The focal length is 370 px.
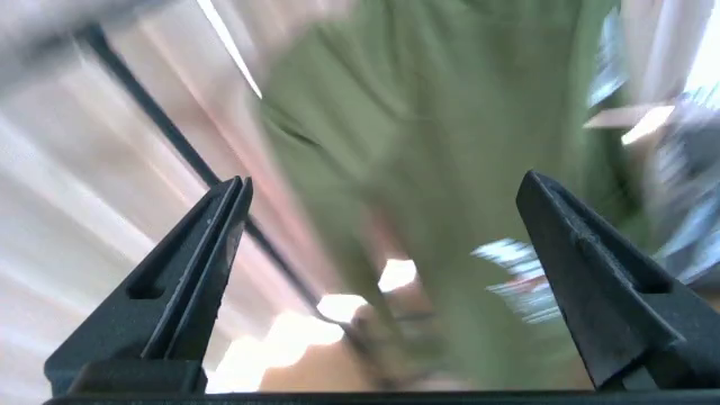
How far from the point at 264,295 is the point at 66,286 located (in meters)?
0.501

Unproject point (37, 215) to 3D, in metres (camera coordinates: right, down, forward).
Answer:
(-0.635, 0.029, 0.738)

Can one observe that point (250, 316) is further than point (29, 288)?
Yes

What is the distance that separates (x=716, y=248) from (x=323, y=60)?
2.706 ft

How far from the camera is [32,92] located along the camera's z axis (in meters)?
0.616

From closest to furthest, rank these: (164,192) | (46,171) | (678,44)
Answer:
(46,171), (164,192), (678,44)

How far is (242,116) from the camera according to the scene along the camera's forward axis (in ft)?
2.561

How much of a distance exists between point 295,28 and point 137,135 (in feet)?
1.210

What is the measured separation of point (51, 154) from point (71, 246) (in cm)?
23.3

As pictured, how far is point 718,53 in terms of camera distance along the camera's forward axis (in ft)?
3.583

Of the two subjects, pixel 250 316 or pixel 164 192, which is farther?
pixel 250 316

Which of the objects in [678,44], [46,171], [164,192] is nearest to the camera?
[46,171]

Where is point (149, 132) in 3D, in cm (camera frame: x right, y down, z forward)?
(-39.8, -13.4, 71.4)

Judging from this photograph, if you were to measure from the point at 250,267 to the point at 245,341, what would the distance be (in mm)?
359

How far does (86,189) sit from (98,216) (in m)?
0.072

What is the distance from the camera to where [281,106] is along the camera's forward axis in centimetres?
78.7

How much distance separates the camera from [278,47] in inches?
28.77

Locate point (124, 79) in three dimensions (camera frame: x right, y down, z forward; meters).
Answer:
(-0.266, -0.141, 0.426)

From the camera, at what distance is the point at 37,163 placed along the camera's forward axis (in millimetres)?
678

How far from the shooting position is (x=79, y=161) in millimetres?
703

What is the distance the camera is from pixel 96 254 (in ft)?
2.760

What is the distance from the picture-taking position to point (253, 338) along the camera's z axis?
123.8 centimetres

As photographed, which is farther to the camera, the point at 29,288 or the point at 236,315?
the point at 236,315
